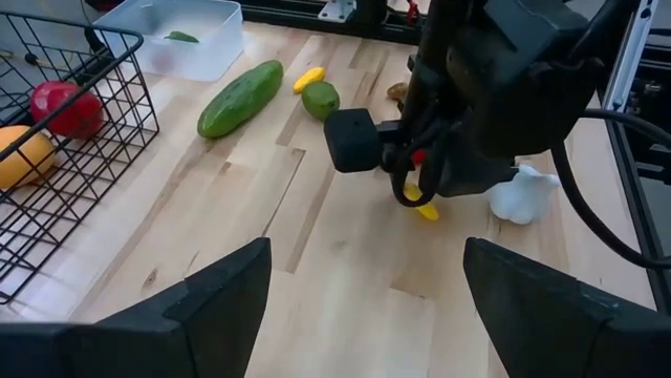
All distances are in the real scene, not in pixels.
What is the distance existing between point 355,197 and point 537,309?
0.994ft

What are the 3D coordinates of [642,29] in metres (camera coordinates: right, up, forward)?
(0.397, 0.212, 0.440)

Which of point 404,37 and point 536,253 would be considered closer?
point 536,253

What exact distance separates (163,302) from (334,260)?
26.9 centimetres

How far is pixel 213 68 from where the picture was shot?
49.6 centimetres

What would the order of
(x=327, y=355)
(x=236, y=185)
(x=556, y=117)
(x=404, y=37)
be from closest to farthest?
(x=556, y=117), (x=327, y=355), (x=236, y=185), (x=404, y=37)

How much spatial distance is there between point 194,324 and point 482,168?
227mm

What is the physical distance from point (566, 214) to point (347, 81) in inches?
13.05

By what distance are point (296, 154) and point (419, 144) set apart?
0.598ft

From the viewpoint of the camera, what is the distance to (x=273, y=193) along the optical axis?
0.378 m

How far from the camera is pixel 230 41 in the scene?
1.682ft

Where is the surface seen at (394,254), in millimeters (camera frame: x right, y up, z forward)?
(55, -61, 332)

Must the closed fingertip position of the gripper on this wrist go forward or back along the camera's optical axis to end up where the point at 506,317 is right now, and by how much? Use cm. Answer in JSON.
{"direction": "back", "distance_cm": 2.6}

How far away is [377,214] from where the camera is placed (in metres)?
0.361

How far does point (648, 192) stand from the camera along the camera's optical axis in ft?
1.230

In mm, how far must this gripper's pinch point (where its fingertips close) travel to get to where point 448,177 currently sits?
168

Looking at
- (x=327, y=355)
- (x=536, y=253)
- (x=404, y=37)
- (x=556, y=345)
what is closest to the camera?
(x=556, y=345)

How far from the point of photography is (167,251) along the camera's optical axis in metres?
0.336

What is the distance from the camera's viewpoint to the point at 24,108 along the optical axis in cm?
43.6

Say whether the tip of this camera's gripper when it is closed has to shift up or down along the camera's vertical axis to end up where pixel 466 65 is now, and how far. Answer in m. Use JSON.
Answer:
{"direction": "up", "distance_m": 0.090}

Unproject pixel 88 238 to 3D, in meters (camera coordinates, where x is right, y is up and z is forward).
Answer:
(-0.256, -0.048, 0.345)

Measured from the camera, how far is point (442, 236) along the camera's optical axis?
1.128 ft

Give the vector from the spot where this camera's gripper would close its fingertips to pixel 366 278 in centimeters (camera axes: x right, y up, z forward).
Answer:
(1.6, -6.2, 20.8)

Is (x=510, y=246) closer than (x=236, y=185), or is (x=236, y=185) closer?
(x=510, y=246)

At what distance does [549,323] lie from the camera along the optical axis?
6.9 centimetres

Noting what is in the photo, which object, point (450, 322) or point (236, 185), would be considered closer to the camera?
point (450, 322)

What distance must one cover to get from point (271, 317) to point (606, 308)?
0.895 feet
